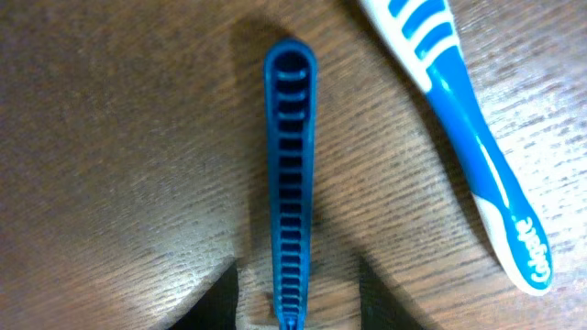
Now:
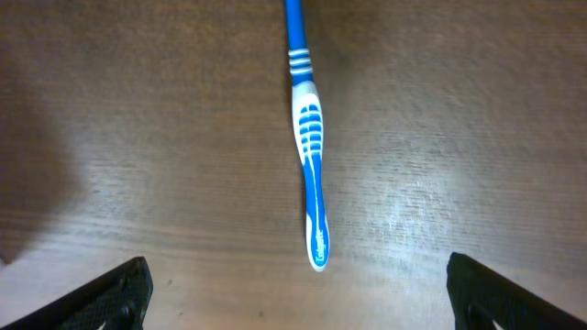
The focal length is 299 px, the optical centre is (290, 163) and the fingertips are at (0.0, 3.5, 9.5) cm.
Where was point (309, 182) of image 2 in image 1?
[459, 128]
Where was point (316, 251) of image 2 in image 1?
[531, 265]
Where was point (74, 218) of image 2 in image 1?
out of view
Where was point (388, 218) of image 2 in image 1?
out of view
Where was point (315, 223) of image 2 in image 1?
[506, 211]
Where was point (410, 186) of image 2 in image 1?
out of view
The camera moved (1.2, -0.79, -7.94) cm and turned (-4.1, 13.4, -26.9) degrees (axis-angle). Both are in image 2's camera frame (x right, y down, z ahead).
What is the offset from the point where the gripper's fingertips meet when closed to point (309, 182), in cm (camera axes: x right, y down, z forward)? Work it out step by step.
Same point in image 1: (459, 128)
Lens distortion: small
Without the rotation = (459, 128) rotated by (4.1, -13.4, 26.9) degrees = (381, 169)
Disparity in x = 381 - 309 = 72 px
Pixels from centre = 381 - 290 = 91 px
Depth = (focal length · move right - pixels from centre · move ahead) / disparity = (299 · 1.2 - 91 · (-7.94)) / 72 = (358.8 - (-722.54)) / 72 = 1081.34 / 72 = 15.0 cm
Right of the camera = (x - centre x) · depth / focal length = (309 - 290) · 15.0 / 299 = 1.0 cm
Down from the camera = (y - centre y) · depth / focal length = (182 - 163) · 15.0 / 299 = 1.0 cm
Offset = (right, down, depth) - fingertips = (1.0, 1.0, 15.0) - (0.0, 3.5, 9.5) = (1.0, -2.5, 5.5) cm
Between the fingers? no
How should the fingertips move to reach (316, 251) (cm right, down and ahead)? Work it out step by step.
Same point in image 1: (531, 265)
Lens distortion: small
Without the rotation = (531, 265) rotated by (4.1, -13.4, 26.9) degrees = (376, 300)
Disparity in x = 376 - 316 = 60 px
Pixels from centre = 376 - 290 = 86 px
Depth = (focal length · move right - pixels from centre · move ahead) / disparity = (299 · 1.2 - 86 · (-7.94)) / 60 = (358.8 - (-682.84)) / 60 = 1041.64 / 60 = 17.4 cm
Right of the camera = (x - centre x) · depth / focal length = (316 - 290) · 17.4 / 299 = 1.5 cm
Down from the camera = (y - centre y) · depth / focal length = (251 - 163) · 17.4 / 299 = 5.1 cm
Offset = (right, down, depth) - fingertips = (1.5, 5.1, 17.4) - (0.0, 3.5, 9.5) = (1.5, 1.6, 7.9) cm
Between the fingers? no
